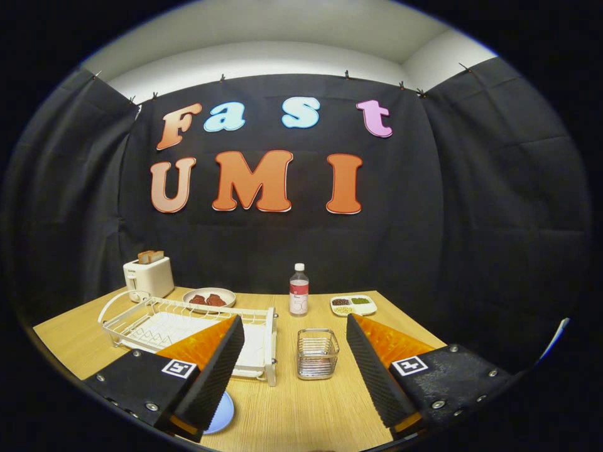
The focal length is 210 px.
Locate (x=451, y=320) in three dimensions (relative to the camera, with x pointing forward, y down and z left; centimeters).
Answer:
(69.1, 51.0, -73.9)

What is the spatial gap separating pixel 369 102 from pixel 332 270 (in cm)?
100.6

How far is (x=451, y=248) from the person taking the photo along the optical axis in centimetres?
78.1

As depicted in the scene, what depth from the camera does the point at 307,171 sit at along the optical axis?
2.838 feet

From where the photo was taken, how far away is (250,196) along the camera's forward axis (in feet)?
2.826

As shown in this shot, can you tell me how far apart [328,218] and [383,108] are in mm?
760

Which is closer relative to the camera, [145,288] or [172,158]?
[145,288]

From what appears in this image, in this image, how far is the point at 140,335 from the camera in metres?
0.333

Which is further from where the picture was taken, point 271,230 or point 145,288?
point 271,230

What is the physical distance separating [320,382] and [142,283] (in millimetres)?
635

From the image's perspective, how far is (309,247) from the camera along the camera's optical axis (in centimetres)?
87.3

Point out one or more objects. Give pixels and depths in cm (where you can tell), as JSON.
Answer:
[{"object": "white dish rack", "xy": [270, 345], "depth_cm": 29.0}, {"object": "small wire basket", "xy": [317, 353]}, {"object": "small divided dish", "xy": [353, 305], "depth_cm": 63.9}, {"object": "white toaster", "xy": [149, 276], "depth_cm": 54.5}, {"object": "pale blue plate", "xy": [223, 409]}, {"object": "clear bottle", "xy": [298, 290]}]

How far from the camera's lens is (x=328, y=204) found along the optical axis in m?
0.869

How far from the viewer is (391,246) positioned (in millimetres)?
875

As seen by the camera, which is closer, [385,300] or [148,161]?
[385,300]

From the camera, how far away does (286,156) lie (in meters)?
0.861

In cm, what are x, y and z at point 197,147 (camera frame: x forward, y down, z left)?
(86.1, -45.3, 51.0)

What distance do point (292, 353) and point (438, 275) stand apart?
2.795 feet
